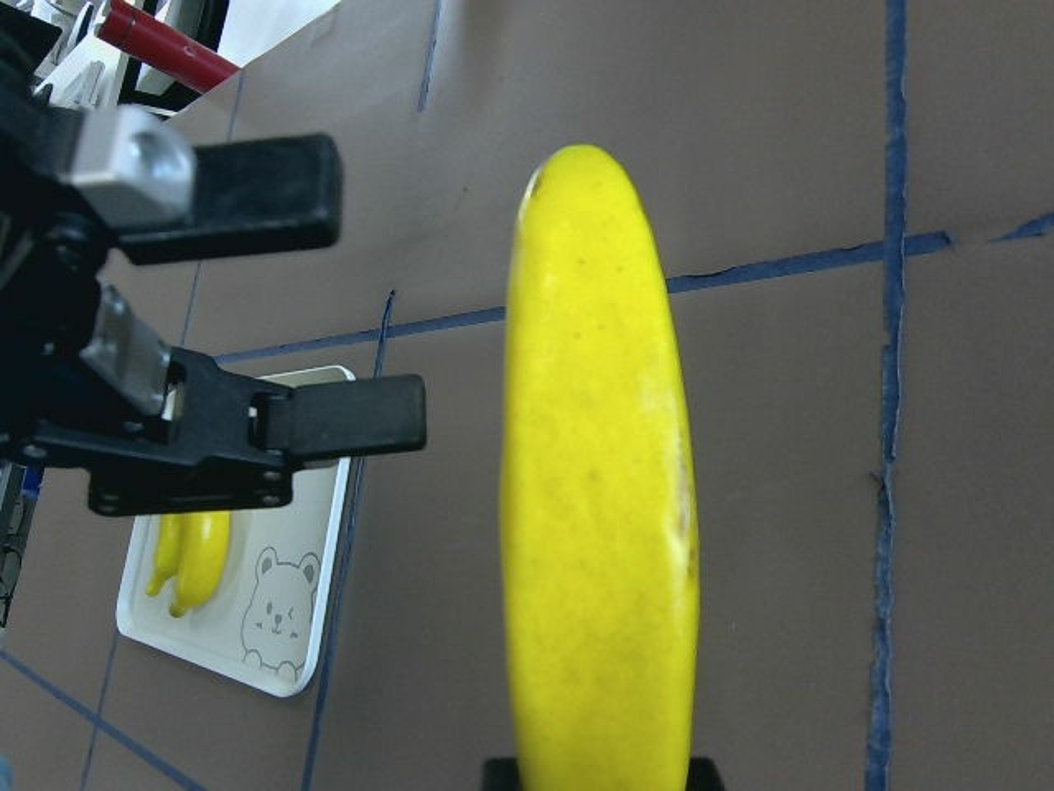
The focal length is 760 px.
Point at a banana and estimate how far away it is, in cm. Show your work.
Pixel: (598, 478)
Edges: (501, 472), (692, 465)
Span in pixels = sqrt((692 - 501)^2 + (472 - 465)^2) = 191 px
Real span: about 2.9 cm
Distance from the camera = focal length * real span / span in pixels = 760 * 2.9 / 191 = 11.5 cm
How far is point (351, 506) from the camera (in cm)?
60.5
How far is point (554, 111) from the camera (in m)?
0.555
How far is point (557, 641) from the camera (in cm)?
11.0
